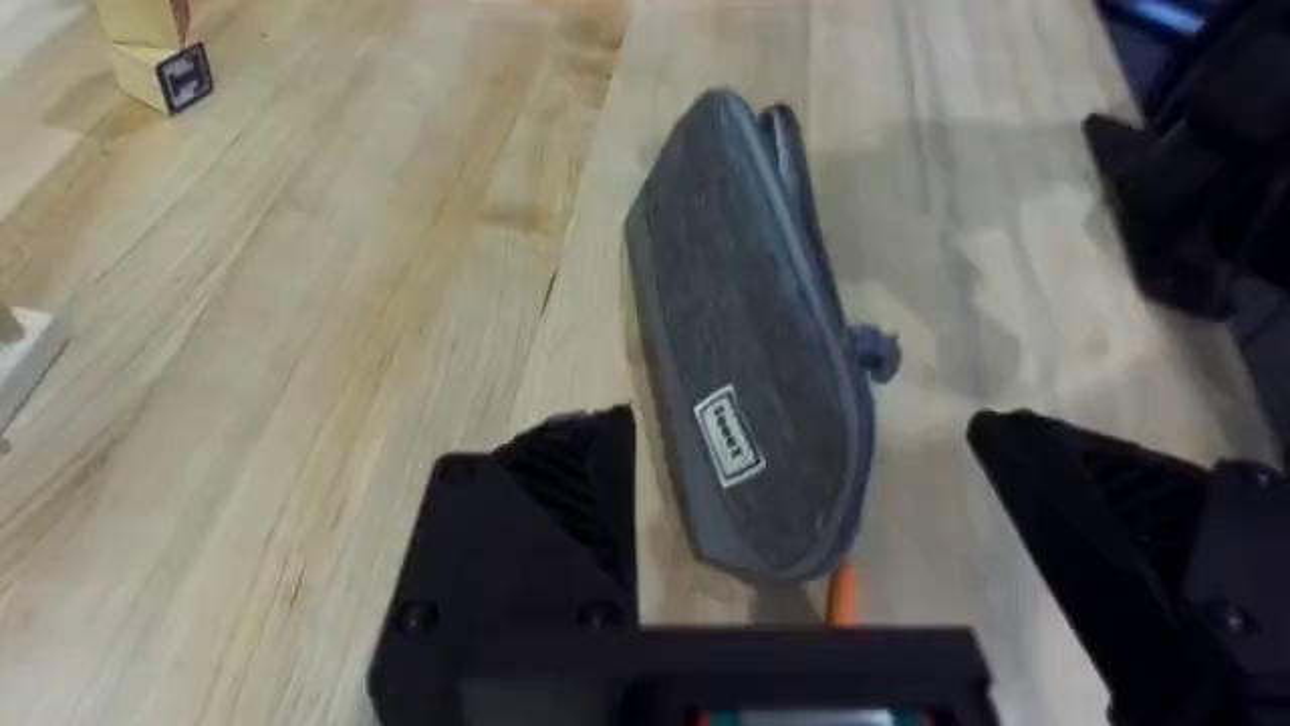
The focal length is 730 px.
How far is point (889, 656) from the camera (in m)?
0.090
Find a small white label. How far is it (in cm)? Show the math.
Pixel: (722, 424)
Endpoints: (710, 396), (745, 478)
Size in the image = √((745 − 710)² + (478 − 396)²) = 89 px
Real size ≈ 3.6 cm
Depth = focal length × real size ÷ size in the image = 730 × 3.6 ÷ 89 = 29.5 cm
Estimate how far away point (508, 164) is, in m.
0.407
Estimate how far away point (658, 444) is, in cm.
33.4
